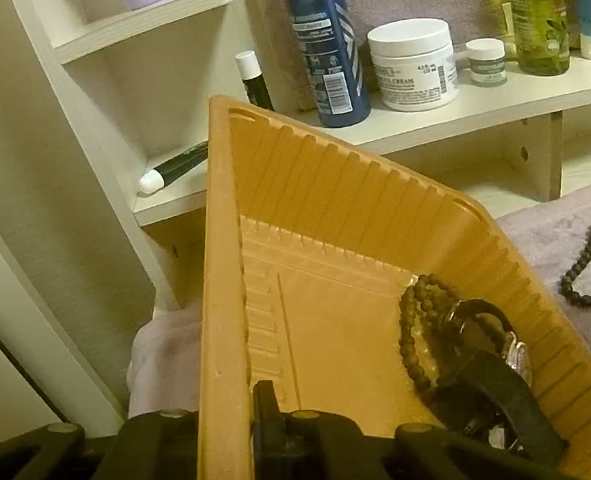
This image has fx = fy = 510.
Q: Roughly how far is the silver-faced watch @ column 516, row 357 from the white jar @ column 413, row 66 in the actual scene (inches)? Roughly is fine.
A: roughly 8 in
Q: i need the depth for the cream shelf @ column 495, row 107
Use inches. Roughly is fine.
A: roughly 14 in
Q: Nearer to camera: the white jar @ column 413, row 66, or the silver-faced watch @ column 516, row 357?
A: the silver-faced watch
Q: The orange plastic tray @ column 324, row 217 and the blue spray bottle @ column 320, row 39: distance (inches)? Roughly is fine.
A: roughly 5 in
